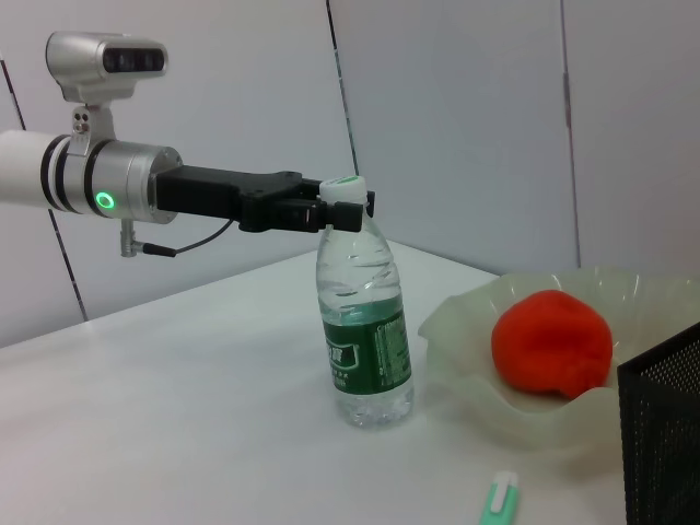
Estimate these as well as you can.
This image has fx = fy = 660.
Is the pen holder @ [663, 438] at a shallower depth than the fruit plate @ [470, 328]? yes
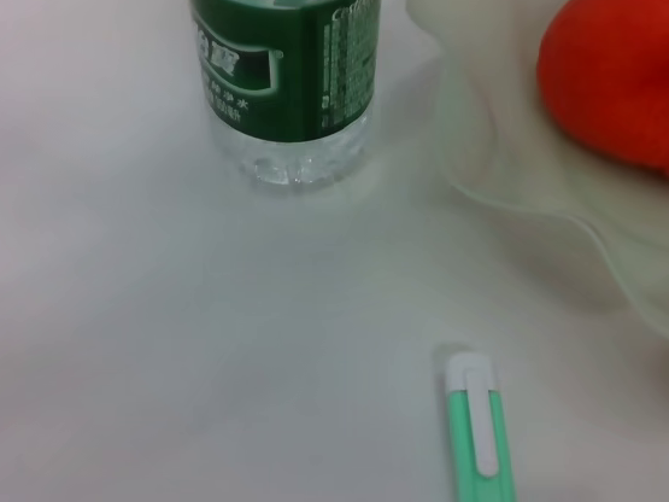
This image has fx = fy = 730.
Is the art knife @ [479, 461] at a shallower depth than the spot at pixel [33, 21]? yes
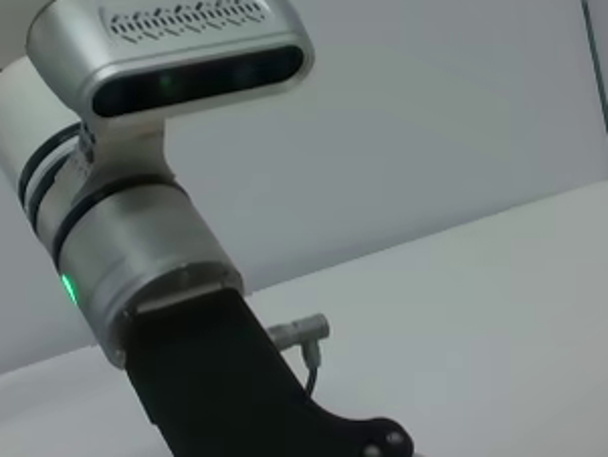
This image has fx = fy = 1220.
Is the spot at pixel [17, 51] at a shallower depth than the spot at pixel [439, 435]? yes
